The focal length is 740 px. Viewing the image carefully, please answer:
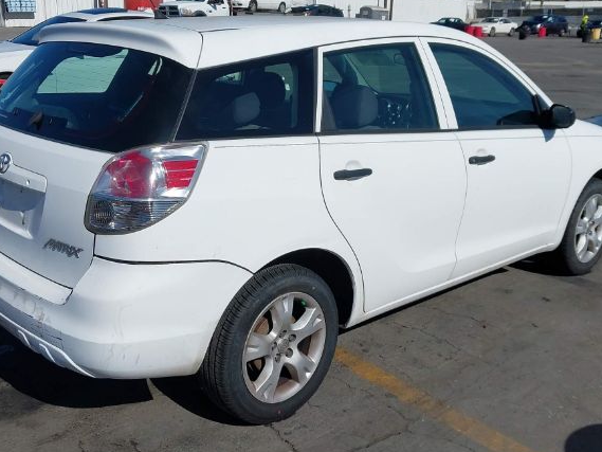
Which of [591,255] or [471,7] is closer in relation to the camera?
[591,255]

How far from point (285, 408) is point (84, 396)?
1.03m

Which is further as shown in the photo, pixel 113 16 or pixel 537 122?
pixel 113 16

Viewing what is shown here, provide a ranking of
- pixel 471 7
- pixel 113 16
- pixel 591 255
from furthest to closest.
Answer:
1. pixel 471 7
2. pixel 113 16
3. pixel 591 255

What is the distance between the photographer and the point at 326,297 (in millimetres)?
3482

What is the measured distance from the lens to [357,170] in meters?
3.49

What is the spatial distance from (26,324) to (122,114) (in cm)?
97

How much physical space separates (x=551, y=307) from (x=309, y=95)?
8.28 feet

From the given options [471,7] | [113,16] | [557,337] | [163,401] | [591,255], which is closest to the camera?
[163,401]

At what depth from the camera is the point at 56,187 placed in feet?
10.0

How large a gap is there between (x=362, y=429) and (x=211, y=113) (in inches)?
63.3

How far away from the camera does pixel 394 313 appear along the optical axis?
187 inches

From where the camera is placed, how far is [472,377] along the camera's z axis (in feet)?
13.1

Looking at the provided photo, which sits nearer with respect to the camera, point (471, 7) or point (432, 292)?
point (432, 292)

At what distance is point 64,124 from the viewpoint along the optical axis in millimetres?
3272

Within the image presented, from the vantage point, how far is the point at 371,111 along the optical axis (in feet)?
12.2

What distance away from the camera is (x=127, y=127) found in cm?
302

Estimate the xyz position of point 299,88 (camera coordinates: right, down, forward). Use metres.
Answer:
(-0.01, -0.64, 3.44)

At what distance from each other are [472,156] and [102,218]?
2.17 meters

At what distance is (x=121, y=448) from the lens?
3.25 metres

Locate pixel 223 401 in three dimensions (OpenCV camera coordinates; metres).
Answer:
(-0.34, 0.77, 3.23)

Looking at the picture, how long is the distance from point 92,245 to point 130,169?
1.10ft

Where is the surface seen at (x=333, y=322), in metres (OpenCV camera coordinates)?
(0.16, 0.47, 3.57)
